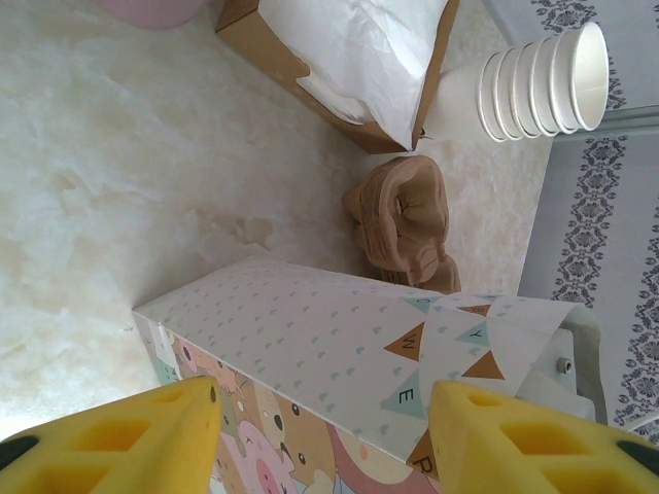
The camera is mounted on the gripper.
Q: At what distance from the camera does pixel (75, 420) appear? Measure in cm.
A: Approximately 7.0 cm
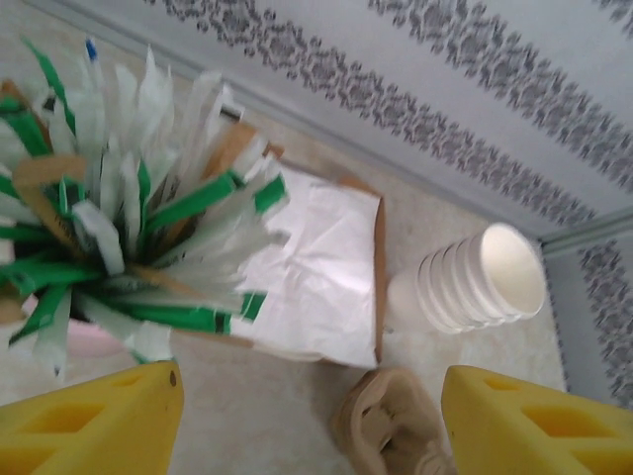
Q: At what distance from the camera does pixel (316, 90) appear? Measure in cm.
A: Approximately 51.8 cm
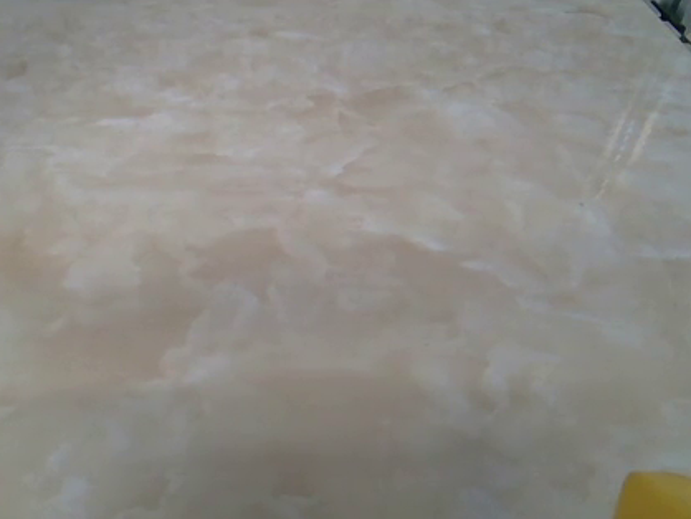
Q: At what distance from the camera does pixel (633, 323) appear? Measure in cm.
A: Approximately 23.8 cm
